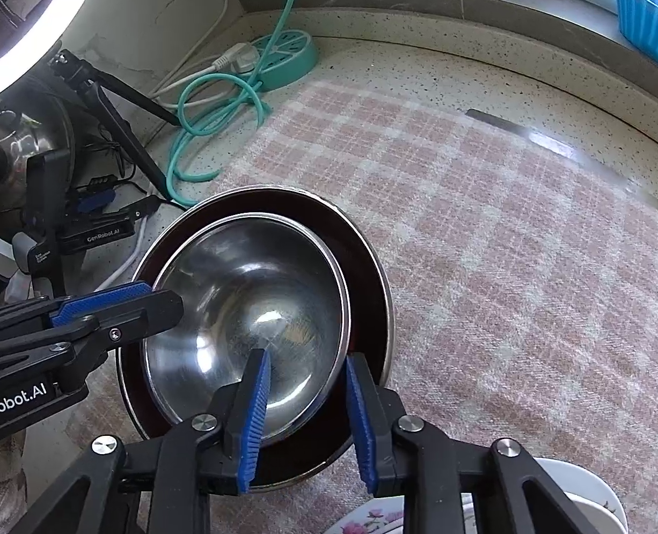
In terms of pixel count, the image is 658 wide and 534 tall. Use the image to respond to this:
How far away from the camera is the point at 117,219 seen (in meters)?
0.267

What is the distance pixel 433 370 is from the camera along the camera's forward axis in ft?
0.563

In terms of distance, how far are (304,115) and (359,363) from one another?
0.797 feet

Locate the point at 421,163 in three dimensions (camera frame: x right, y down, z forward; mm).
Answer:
(69, -76, 228)

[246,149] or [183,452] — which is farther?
[246,149]

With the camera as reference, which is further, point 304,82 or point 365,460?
point 304,82

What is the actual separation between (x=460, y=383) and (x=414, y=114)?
210mm

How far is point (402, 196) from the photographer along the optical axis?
0.724 feet

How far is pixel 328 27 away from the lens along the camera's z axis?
1.236 feet

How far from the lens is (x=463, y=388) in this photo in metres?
0.163

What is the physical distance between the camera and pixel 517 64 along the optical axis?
0.900ft

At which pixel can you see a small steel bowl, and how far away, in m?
(248, 302), 0.164 m

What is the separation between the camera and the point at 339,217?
5.51 inches

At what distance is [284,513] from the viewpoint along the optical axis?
0.158m

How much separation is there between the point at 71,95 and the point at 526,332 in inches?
17.23

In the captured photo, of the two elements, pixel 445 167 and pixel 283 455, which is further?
pixel 445 167

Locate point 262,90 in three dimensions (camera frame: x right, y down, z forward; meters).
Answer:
(-0.080, -0.222, 0.366)

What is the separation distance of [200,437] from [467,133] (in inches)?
10.28
